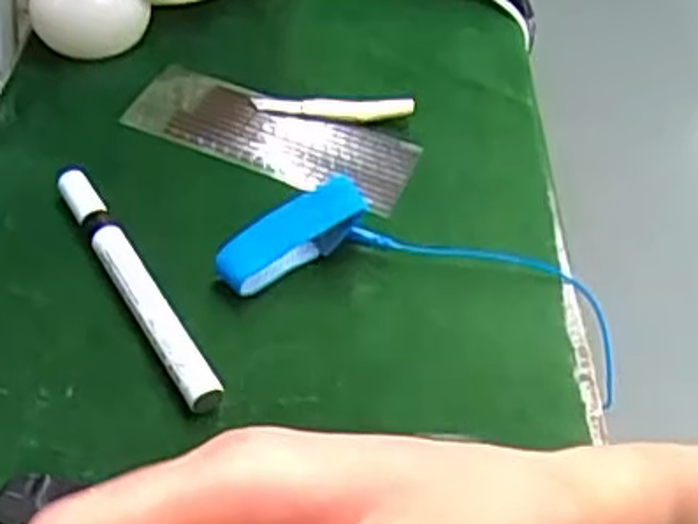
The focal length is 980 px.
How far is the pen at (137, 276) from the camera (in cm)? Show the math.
Edges: (66, 169), (212, 409)
Real size across the view ≈ 12.2 cm
Apparent size = sqrt((212 - 66)^2 + (409 - 169)^2) = 281 px
Distance = focal length * real size / apparent size = 980 * 12.2 / 281 = 42.5 cm
